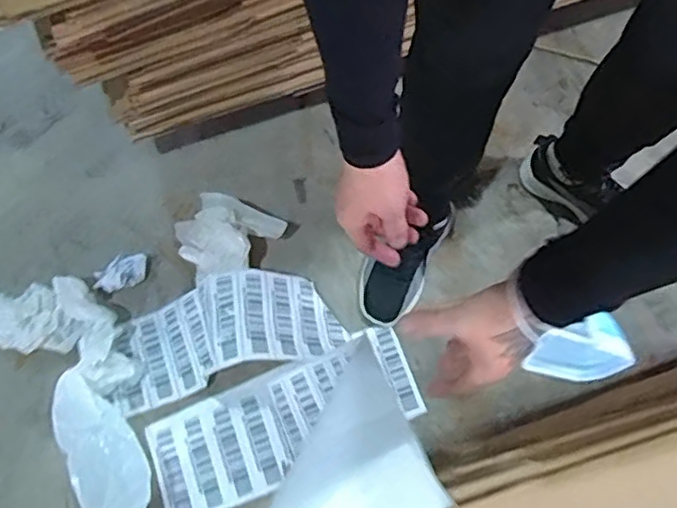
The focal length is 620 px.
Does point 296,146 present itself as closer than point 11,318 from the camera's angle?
No

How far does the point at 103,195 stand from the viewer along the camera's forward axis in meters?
1.151

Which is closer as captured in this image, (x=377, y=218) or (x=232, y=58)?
(x=377, y=218)

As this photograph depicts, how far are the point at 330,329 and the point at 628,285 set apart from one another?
25.54 inches

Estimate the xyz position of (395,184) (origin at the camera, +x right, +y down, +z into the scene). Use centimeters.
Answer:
(4.8, -5.9, 53.0)

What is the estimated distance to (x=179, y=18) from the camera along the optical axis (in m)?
0.888

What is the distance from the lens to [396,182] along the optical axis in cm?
52.9

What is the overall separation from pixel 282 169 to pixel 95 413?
52.5cm

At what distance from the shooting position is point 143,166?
1173mm

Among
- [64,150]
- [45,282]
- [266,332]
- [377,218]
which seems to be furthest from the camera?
[64,150]

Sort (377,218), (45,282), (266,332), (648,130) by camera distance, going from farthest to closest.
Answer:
(45,282), (266,332), (648,130), (377,218)

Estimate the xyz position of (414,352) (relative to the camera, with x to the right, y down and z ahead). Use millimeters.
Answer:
(124, 162, 1027)

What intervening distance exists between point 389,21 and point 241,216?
598 mm

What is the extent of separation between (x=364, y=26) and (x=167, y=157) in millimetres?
776

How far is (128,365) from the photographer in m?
0.977

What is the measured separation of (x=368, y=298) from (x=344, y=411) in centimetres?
46.7

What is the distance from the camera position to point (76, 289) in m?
0.970

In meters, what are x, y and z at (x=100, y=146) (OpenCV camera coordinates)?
(-0.462, -0.209, 1.183)

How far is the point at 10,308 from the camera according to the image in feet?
3.378

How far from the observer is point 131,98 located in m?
0.971

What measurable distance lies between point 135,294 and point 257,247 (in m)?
0.229

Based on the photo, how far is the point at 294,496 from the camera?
0.503 m
